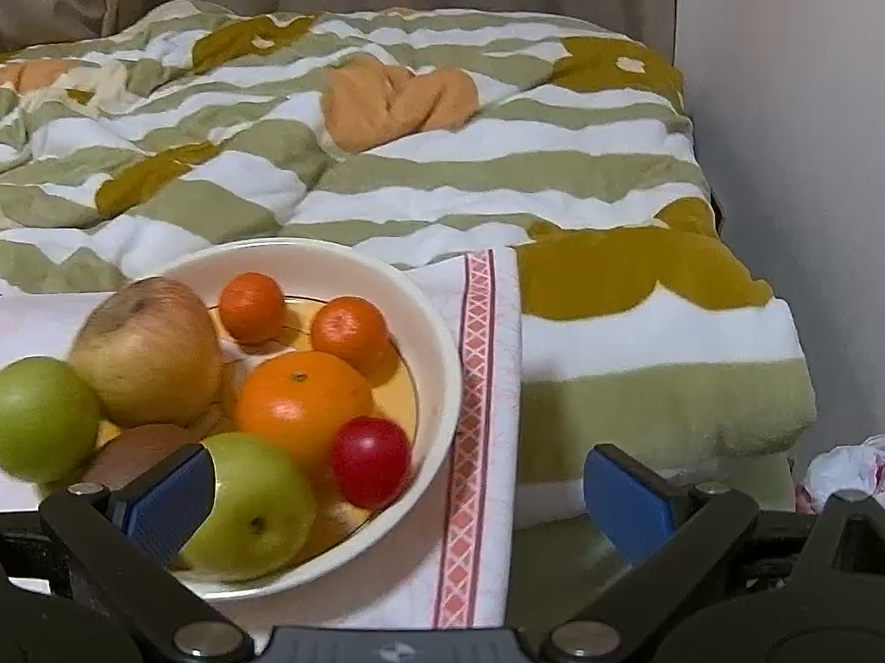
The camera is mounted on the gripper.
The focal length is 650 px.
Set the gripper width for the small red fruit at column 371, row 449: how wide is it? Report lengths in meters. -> Around 0.030 m across.
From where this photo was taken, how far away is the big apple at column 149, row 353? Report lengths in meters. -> 0.255 m.
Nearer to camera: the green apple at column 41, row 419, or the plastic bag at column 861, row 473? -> The green apple is closer.
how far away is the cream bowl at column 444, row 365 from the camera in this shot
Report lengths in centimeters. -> It's 27.6 cm away.
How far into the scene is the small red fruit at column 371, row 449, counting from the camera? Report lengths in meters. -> I'd say 0.229 m.
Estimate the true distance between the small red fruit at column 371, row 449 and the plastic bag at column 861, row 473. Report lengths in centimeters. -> Close to 55.3 cm.
